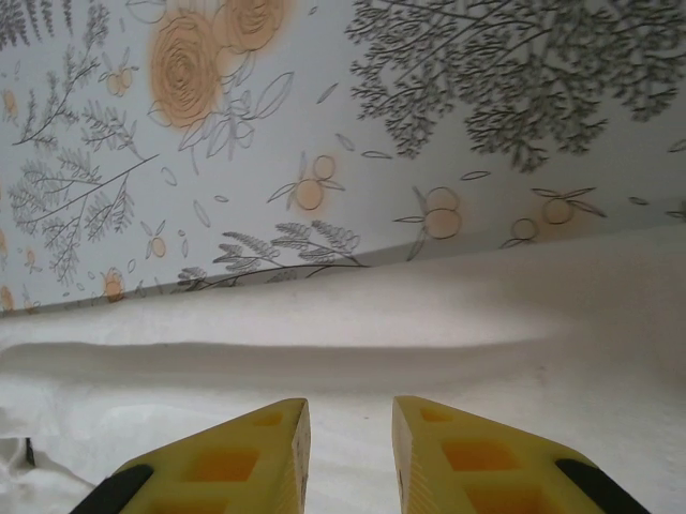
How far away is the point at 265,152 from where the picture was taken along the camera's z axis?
0.15m

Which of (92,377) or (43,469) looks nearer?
(92,377)

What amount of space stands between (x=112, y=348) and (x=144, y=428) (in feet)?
0.15

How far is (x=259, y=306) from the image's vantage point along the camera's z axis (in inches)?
6.21

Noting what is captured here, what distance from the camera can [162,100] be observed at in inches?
6.88

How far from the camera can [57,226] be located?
237mm

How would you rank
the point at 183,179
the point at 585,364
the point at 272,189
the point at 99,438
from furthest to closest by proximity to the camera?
the point at 99,438
the point at 183,179
the point at 272,189
the point at 585,364

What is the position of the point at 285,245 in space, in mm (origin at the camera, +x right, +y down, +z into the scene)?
(-22, -4, 153)

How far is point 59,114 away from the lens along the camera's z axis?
218mm

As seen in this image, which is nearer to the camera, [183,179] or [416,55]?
[416,55]

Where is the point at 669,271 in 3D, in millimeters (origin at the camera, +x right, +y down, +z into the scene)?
(73, 3, 94)

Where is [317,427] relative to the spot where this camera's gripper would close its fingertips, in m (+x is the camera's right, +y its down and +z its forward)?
(-0.011, 0.027, 0.058)

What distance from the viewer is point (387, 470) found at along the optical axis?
0.14 meters

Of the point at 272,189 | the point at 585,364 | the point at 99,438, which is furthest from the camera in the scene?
the point at 99,438

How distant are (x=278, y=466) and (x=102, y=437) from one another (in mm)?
238

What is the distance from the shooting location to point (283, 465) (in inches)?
2.50

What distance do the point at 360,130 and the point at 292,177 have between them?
0.101 feet

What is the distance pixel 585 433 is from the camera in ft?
0.35

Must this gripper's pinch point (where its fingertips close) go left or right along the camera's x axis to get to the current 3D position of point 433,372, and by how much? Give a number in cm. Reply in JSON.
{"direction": "right", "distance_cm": 2.5}

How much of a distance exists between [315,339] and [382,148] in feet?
0.23

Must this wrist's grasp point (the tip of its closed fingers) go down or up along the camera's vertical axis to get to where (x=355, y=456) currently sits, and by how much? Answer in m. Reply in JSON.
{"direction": "down", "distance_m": 0.035}

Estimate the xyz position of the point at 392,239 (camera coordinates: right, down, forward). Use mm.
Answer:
(14, -5, 130)

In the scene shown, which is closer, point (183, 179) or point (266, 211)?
point (266, 211)

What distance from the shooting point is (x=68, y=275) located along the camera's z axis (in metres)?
0.24

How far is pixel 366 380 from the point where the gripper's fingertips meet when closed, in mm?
47

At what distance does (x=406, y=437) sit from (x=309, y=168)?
9.4 cm

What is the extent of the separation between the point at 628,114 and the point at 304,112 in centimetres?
9.2
